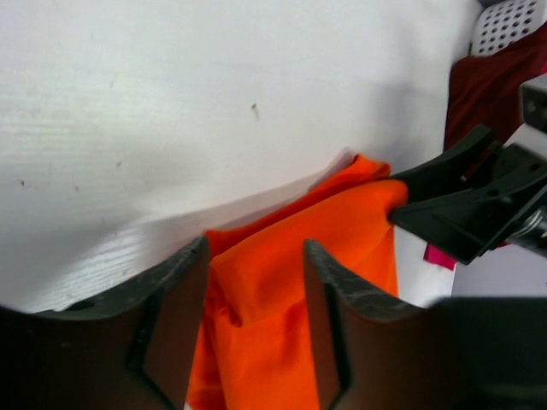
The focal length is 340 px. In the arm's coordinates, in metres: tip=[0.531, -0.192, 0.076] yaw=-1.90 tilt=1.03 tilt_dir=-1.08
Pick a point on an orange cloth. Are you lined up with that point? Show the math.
Orange cloth: pixel (253, 360)
Where the gripper would land, going straight down: (187, 226)
Offset right in the image: about 0.020 m
Offset up in the image: about -0.081 m
Image right, in the arm's axes = (cos(yaw), sin(yaw)) = (cos(-1.90), sin(-1.90)) = (-0.323, -0.946)
Image up, in the arm's axes = (-sin(yaw), cos(yaw)) = (0.946, -0.323)
Move = offset right * image right + offset up * image up = 0.020 * (-0.323, -0.946) + (-0.081) * (0.946, -0.323) = (-0.083, 0.007) m
New position = tip + move = (0.531, -0.192) + (-0.083, 0.007) = (0.448, -0.185) m
Length of the move = sqrt((-0.083)^2 + 0.007^2) = 0.083 m
Lined up (within 0.02 m)? 0.083 >= 0.02, so no
